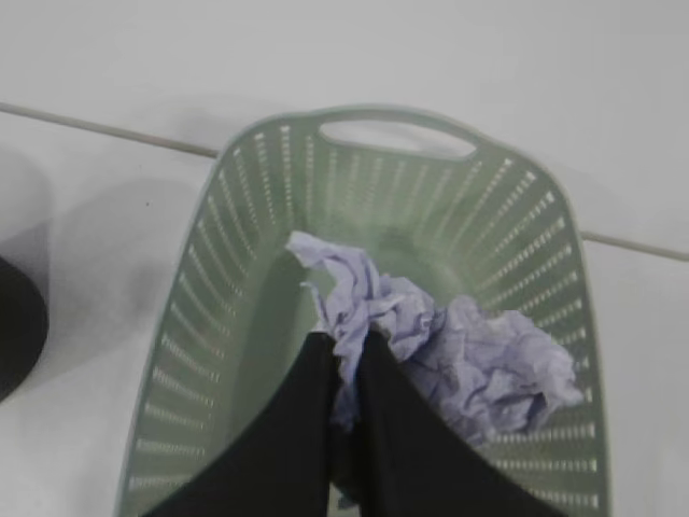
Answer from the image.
distance camera point (282,475)
Measure in centimetres. Roughly is fine. Answer in JSON.
Answer: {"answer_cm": 7}
Report the point-to-point distance between point (282,475) and point (434,59). Measure in centimetres. Roughly is fine. Answer in JSON.
Answer: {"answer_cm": 33}
Camera distance of point (434,59) (centimetres)? Roughly is fine. Answer in JSON.
Answer: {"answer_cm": 36}
